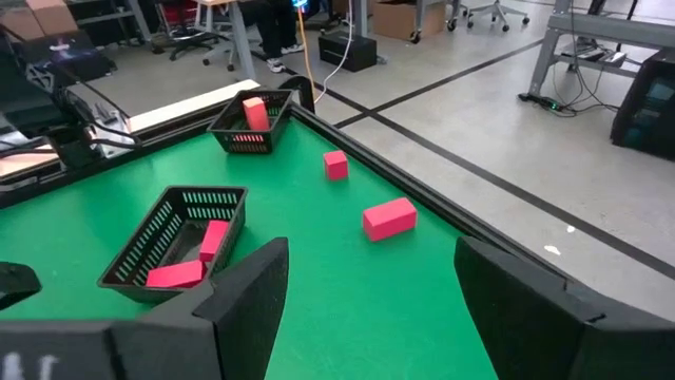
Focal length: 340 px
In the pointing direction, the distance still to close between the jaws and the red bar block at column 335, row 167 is 39.0 cm.
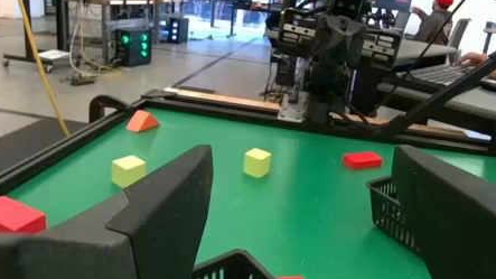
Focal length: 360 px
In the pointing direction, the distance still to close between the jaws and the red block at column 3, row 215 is 18.7 cm.
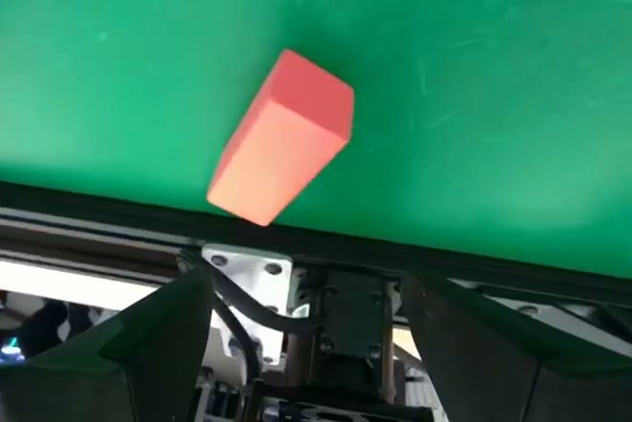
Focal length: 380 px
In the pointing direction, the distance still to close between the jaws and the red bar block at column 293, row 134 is 3.6 cm.
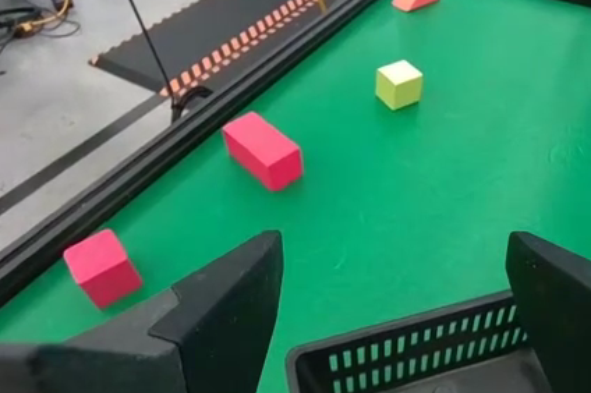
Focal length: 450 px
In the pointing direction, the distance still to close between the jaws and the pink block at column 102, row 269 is 13.6 cm.
